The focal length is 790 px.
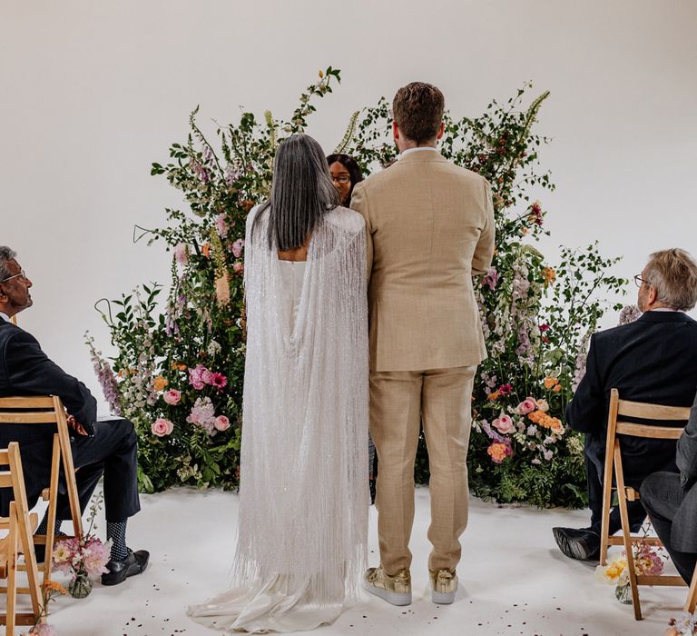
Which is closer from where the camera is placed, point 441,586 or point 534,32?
point 441,586

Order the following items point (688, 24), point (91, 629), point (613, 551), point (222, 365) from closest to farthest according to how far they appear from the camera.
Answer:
point (91, 629) → point (613, 551) → point (222, 365) → point (688, 24)

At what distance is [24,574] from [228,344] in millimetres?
1578

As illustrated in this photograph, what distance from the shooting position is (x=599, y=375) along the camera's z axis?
3.21 metres

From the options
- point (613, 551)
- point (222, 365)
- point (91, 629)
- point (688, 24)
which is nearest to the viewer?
point (91, 629)

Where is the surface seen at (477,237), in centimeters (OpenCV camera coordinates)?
(50, -31, 302)

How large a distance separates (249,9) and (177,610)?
476 cm

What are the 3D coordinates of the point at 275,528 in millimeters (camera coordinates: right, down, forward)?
(-278, 799, 2988)

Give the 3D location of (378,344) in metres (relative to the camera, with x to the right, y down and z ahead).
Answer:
(0.11, 0.10, 2.97)

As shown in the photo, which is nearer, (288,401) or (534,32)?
(288,401)

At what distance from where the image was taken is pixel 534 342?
4293mm

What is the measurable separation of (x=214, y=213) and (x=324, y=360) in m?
1.72

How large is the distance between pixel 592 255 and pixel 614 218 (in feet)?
7.20

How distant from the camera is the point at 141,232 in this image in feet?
21.4

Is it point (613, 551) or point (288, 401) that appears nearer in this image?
point (288, 401)

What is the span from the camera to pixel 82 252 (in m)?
6.50

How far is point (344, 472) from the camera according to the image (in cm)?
298

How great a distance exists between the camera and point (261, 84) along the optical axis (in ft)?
20.6

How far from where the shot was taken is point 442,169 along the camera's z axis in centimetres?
289

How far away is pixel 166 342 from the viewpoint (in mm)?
4465

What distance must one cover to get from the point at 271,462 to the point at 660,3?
16.8 feet

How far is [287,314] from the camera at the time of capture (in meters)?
2.91

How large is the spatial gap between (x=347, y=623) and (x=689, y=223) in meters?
4.73
